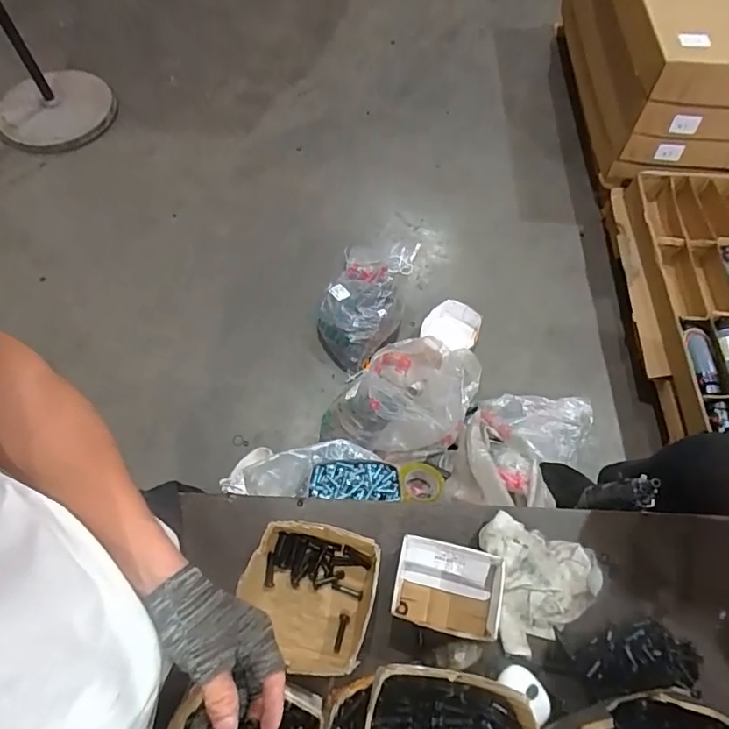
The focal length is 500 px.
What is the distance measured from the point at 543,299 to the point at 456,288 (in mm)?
303

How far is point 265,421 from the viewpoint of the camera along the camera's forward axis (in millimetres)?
1392

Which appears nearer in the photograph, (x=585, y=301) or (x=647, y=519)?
(x=647, y=519)

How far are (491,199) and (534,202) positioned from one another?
0.152m

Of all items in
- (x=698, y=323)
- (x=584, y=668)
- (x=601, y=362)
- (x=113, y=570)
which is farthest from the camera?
(x=601, y=362)

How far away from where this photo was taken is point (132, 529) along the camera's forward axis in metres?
0.419

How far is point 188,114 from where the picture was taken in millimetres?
1763

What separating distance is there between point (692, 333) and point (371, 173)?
3.842 feet

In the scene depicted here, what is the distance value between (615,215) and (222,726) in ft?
5.977

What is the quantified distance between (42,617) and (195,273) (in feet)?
4.917

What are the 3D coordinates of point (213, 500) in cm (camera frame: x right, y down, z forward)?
(-19.8, 17.9, 66.0)

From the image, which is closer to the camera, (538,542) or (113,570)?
(113,570)

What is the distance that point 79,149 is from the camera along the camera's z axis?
168.4 cm

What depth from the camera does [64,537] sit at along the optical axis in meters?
0.381

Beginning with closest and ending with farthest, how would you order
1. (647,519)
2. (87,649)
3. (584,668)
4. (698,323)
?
(87,649) → (584,668) → (647,519) → (698,323)

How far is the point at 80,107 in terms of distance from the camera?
66.39 inches

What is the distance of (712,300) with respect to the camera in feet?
4.668

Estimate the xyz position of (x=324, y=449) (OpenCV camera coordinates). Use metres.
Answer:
(-0.084, 0.177, 1.056)

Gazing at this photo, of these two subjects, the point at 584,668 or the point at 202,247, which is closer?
the point at 584,668

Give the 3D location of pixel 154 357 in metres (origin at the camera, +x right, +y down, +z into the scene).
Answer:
(-0.652, -0.023, 1.565)

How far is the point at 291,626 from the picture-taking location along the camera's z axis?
0.593 m

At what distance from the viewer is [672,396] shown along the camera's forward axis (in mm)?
1392

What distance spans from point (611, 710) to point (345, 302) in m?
1.073
